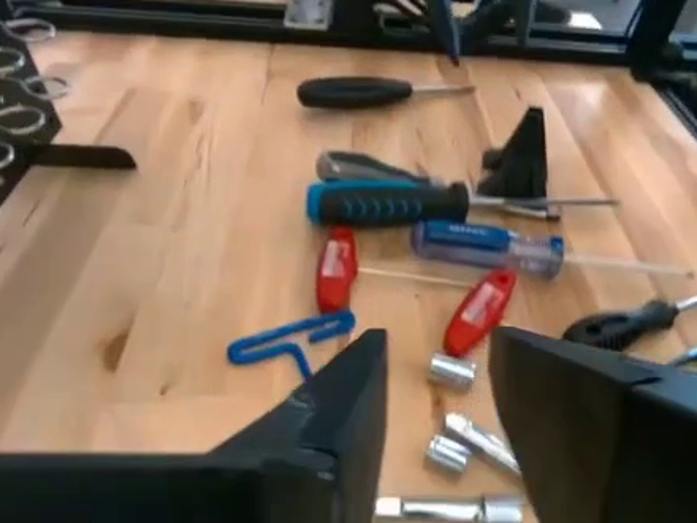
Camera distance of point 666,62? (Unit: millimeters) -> 612 mm
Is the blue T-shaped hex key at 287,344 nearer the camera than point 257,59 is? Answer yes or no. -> Yes
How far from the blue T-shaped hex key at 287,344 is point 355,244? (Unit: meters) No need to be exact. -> 0.09 m
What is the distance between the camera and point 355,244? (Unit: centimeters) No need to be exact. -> 37 cm
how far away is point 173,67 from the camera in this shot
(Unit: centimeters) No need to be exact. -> 56 cm
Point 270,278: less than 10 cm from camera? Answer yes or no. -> No
